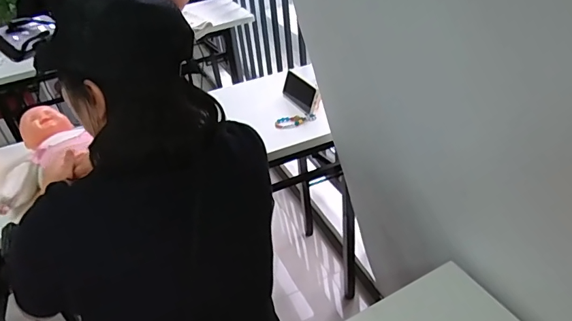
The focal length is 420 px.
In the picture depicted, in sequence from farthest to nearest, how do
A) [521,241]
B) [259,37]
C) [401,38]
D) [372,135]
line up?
[259,37], [372,135], [401,38], [521,241]

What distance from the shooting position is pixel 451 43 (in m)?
0.525

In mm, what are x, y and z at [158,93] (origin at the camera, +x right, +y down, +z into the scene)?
(-175, -92, 574)

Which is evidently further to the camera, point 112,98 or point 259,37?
point 259,37

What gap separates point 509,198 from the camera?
1.716 feet

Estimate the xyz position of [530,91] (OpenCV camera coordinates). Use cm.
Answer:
(25.4, -7.2, 43.5)

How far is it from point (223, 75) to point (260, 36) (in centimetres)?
65.2

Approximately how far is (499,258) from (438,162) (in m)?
0.159

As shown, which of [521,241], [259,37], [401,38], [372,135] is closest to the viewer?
[521,241]

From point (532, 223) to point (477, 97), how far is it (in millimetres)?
165

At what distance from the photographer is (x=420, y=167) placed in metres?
0.678

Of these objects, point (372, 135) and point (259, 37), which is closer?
point (372, 135)

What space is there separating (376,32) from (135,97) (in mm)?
363

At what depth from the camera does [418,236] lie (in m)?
0.838

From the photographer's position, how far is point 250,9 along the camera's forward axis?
2091 mm

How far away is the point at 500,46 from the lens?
45.7 cm

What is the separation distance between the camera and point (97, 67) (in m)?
0.538

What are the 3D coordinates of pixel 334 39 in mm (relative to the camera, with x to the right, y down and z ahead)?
(84, -211, 730)

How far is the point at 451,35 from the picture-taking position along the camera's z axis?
52.3cm

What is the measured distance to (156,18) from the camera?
56.0cm

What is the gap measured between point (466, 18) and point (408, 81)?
0.137 metres

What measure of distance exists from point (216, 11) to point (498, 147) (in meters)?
1.958

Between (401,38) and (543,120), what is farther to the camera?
(401,38)
